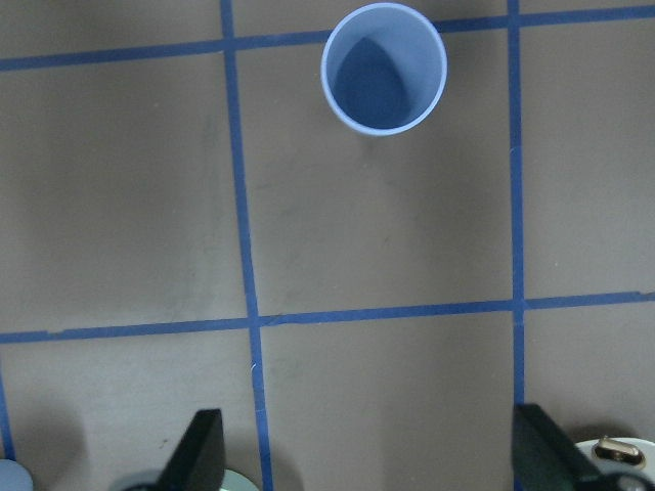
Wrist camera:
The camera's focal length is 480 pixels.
<question>From where this photo was taken, how far away is pixel (149, 395)?
A. 44 centimeters
B. 29 centimeters</question>
<answer>A.</answer>
<question>Tell me if pixel (353, 270) is beyond 30 centimeters from the camera.
A. No
B. Yes</question>
<answer>B.</answer>
<question>I'm trying to figure out if pixel (562, 446) or pixel (547, 275) is closer to the camera. Which?
A. pixel (547, 275)
B. pixel (562, 446)</question>
<answer>B.</answer>
<question>What is the depth value of pixel (235, 153)?
A. 65 centimeters
B. 41 centimeters
C. 26 centimeters</question>
<answer>B.</answer>
<question>What is the direct line distance between pixel (149, 395) and pixel (353, 270)?
A. 36 centimeters
B. 93 centimeters
C. 22 centimeters
D. 58 centimeters</question>
<answer>C.</answer>
